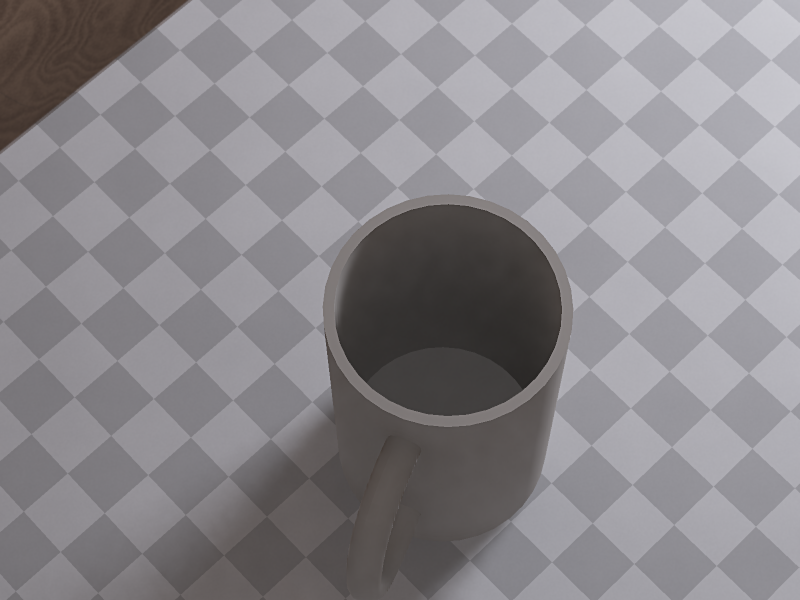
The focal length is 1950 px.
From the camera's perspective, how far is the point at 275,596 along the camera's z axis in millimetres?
604

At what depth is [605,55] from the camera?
675mm

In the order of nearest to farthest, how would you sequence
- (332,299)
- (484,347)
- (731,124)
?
(332,299) → (484,347) → (731,124)

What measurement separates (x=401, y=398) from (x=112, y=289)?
104mm

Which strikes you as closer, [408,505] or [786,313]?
[408,505]

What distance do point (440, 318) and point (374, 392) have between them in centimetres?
10.2

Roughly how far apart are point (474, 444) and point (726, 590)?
0.127 metres

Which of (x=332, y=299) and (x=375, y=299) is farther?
(x=375, y=299)

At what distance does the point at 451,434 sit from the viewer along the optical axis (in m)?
0.510

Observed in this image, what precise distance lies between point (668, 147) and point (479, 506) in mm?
155

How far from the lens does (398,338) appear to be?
61.3 centimetres

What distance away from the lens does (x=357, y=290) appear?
0.551 meters

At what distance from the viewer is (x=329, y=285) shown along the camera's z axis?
0.520 m

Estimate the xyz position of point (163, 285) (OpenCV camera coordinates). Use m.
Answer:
(-0.078, -0.005, 0.643)

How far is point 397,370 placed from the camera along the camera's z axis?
0.627 metres

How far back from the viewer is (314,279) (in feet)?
2.112

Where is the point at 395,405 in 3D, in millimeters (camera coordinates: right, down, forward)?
(-1, 27, 507)
